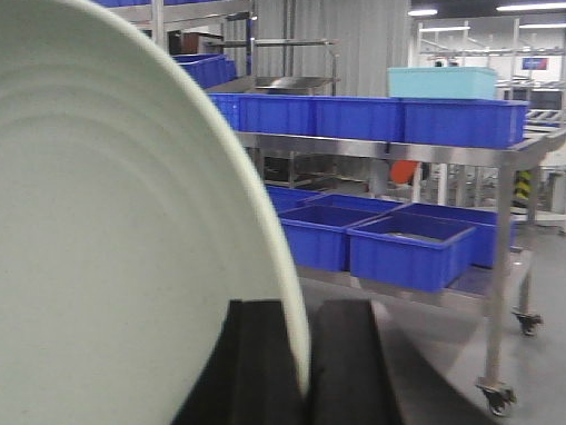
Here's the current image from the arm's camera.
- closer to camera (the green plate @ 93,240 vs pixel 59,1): pixel 59,1
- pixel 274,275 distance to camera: 5.0 in
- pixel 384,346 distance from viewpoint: 3.7 in
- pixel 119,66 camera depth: 5.7 in
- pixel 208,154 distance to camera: 5.4 in
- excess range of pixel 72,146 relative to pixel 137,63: 1.0 in
